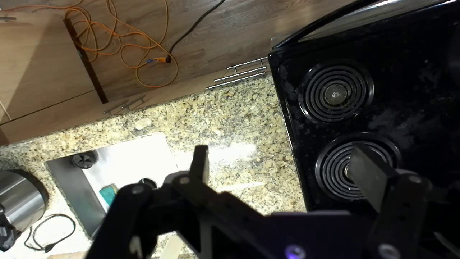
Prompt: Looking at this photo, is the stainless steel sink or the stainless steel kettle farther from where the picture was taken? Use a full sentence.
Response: Comparing the stainless steel kettle and the stainless steel sink, the more distant object is the stainless steel sink.

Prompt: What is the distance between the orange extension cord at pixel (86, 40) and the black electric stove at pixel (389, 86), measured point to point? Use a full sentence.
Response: The distance of the orange extension cord at pixel (86, 40) from the black electric stove at pixel (389, 86) is about 1.675 m.

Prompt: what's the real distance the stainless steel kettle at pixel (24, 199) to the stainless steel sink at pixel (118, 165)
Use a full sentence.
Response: The direct distance between the stainless steel kettle at pixel (24, 199) and the stainless steel sink at pixel (118, 165) works out to 0.326 m.

